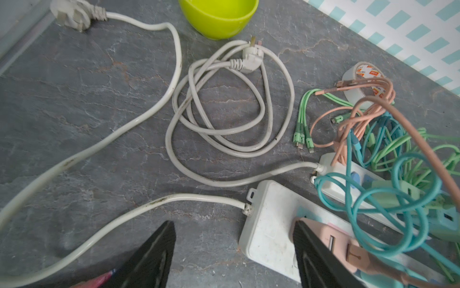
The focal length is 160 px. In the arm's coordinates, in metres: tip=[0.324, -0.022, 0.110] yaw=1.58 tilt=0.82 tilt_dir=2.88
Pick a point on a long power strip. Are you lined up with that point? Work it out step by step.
Long power strip: pixel (266, 244)
Going straight down, the gripper lands at: (208, 213)
Error right in the image: about 0.055 m
Error up in the image: about -0.026 m
Image right, in the arm's axes = (cos(yaw), sin(yaw)) = (cos(1.58), sin(1.58)) = (-0.009, 1.000)
Image up, in the arm's axes = (-sin(yaw), cos(yaw)) = (-1.000, -0.009)
Move = error right * image right + error up * image up = 0.055 * (-0.009, 1.000) + (-0.026) * (-1.000, -0.009) = (0.026, 0.055) m
Goal = tip + move = (0.324, -0.022) + (0.026, 0.055) = (0.350, 0.033) m
Length of the move = sqrt(0.026^2 + 0.055^2) = 0.061 m
Lined up (within 0.02 m)? 0.061 >= 0.02, so no
